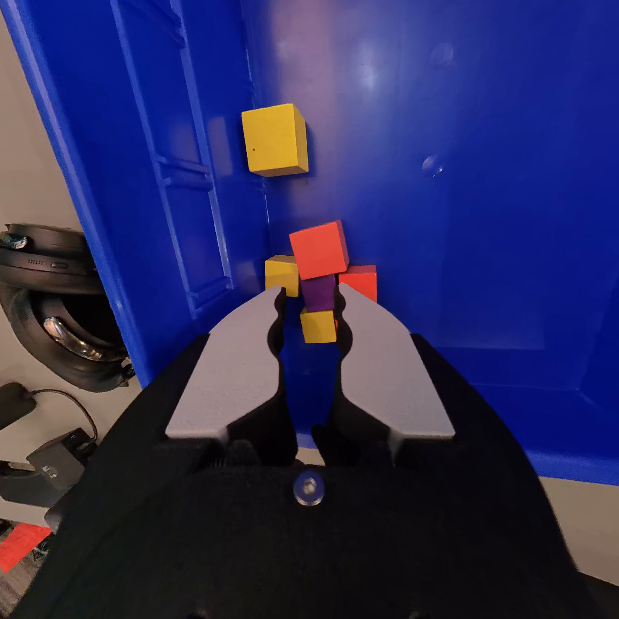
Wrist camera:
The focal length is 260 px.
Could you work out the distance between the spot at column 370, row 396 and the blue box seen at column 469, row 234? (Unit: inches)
4.6 inches

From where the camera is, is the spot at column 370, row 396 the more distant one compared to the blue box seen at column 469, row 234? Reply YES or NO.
NO

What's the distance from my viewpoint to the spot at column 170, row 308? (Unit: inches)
3.7 inches

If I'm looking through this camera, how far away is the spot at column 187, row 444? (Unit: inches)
2.4 inches

